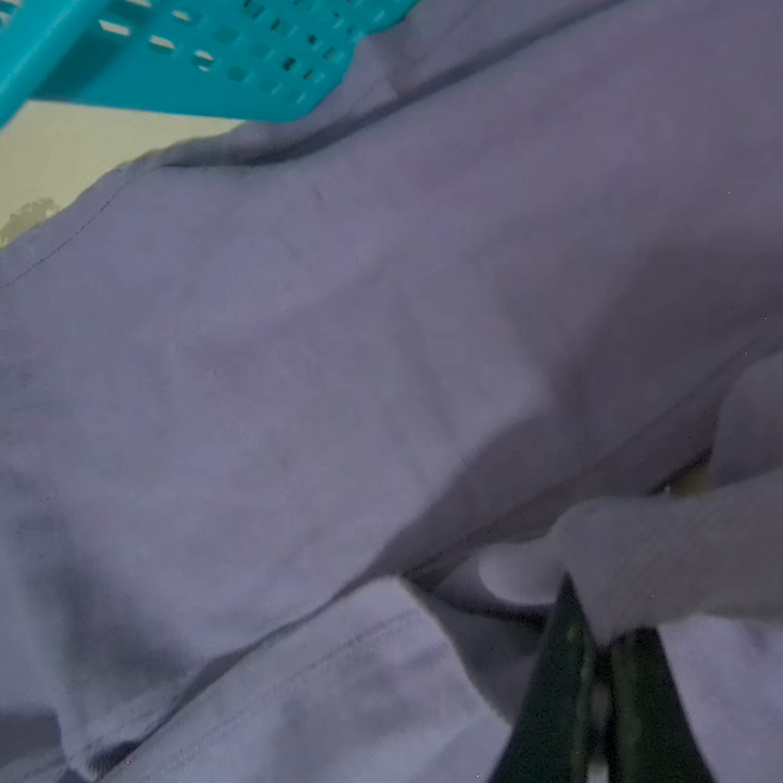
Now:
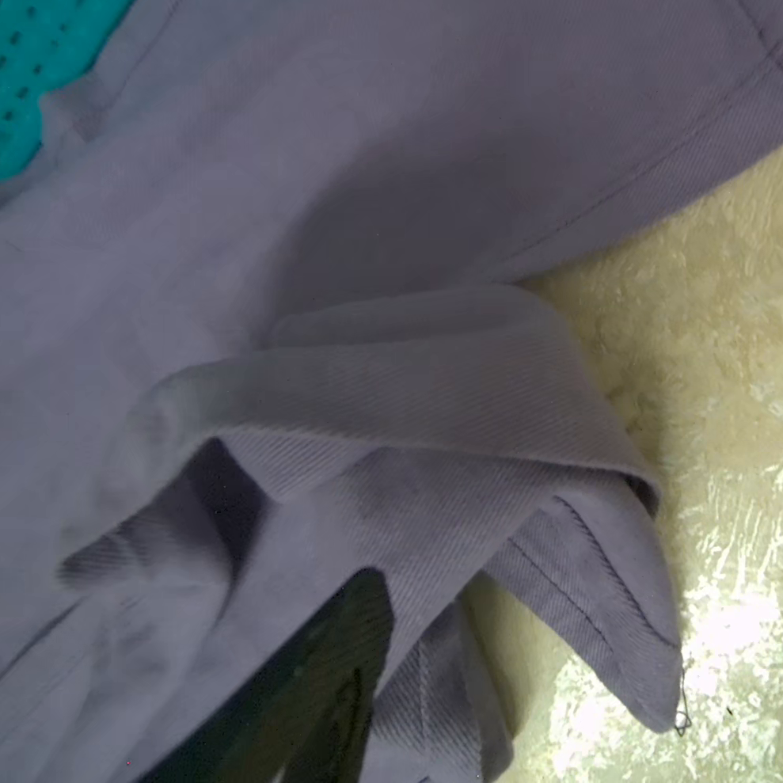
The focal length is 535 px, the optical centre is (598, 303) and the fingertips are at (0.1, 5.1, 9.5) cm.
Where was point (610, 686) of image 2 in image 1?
out of view
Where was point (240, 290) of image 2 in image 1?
[553, 279]
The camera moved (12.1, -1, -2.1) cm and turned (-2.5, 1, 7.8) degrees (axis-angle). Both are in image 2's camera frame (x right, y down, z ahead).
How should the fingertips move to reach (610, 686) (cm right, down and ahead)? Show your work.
Same point in image 1: out of view, so can't triangulate
Depth ≈ 18.5 cm
Right of the camera ≈ 0.4 cm
Down from the camera ≈ 12.4 cm
Offset = (right, down, depth) - fingertips = (0.4, 12.4, 18.5) - (0.1, 5.1, 9.5) = (0.3, 7.3, 9.0) cm
Between the fingers? no
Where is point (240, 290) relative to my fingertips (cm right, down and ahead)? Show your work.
Same point in image 1: (553, 279)
Lens distortion: small
Without the rotation = (553, 279) rotated by (2.5, -1, -7.8) degrees = (539, 263)
Shift in x = 539 - 240 = 299 px
Pixels from centre = 539 - 598 = -59 px
Depth = (focal length · move right - pixels from centre · move ahead) / shift = (535 · 12.1 - (-59) · (-2.1)) / 299 = (6473.5 - 123.9) / 299 = 6349.6 / 299 = 21.2 cm
Right of the camera = (x - centre x) · depth / focal length = (240 - 598) · 21.2 / 535 = -14.2 cm
Down from the camera = (y - centre y) · depth / focal length = (290 - 303) · 21.2 / 535 = -0.5 cm
Offset = (right, down, depth) - fingertips = (-14.2, -0.5, 21.2) - (0.1, 5.1, 9.5) = (-14.3, -5.6, 11.7) cm
Between the fingers? no
